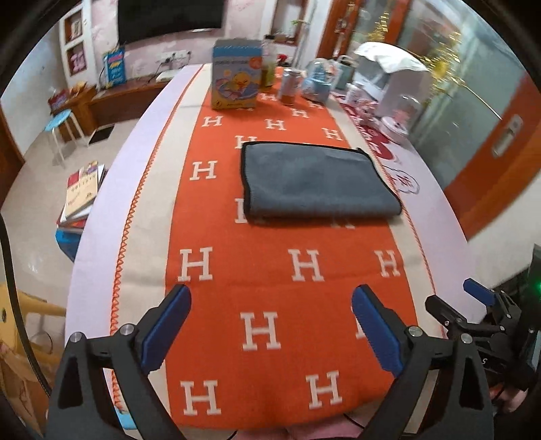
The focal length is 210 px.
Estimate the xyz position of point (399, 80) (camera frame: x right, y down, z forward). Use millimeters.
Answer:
(439, -501, 461)

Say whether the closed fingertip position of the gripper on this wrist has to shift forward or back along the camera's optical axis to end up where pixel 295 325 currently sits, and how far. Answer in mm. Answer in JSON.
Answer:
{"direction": "forward", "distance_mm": 110}

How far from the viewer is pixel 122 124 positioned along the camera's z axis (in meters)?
1.570

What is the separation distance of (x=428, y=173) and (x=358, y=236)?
1.492 ft

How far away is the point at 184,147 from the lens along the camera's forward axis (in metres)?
0.376

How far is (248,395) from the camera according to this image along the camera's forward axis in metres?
0.186

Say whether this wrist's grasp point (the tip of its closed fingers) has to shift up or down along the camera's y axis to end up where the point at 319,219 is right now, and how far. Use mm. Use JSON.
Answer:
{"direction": "up", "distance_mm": 51}

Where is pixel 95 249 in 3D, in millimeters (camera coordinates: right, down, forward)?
(-272, 32, 240)

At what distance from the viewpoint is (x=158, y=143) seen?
375 millimetres

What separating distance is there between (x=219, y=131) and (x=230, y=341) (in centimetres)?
40.9

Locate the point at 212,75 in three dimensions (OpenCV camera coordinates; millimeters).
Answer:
(-135, -362, 380)

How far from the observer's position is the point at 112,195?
293 millimetres

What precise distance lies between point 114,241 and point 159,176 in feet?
0.462

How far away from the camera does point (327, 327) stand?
244 mm

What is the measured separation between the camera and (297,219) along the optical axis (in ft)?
1.063

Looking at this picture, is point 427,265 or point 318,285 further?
point 427,265

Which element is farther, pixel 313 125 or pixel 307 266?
pixel 313 125

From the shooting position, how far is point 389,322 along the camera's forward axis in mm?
74

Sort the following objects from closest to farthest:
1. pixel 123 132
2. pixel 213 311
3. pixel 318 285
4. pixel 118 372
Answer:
1. pixel 118 372
2. pixel 213 311
3. pixel 318 285
4. pixel 123 132

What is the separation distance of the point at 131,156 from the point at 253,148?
0.263m

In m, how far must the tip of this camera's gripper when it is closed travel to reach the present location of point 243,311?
0.133

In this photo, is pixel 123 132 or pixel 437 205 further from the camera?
pixel 123 132

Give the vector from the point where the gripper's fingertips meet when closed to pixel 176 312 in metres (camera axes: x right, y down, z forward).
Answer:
(-0.046, 0.006, -0.040)

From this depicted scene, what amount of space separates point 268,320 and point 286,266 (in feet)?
0.257

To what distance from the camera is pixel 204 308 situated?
235 millimetres

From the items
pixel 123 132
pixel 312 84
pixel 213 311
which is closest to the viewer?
pixel 213 311

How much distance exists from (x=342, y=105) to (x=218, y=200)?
2.002 feet
